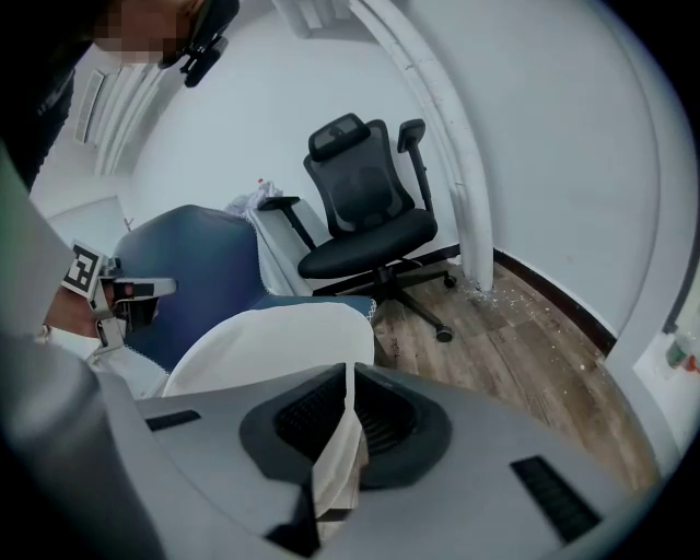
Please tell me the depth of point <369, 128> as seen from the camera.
26.5 inches
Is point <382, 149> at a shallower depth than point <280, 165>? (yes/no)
Yes
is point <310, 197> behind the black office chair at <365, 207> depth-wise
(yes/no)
Yes
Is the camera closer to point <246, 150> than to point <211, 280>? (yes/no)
No
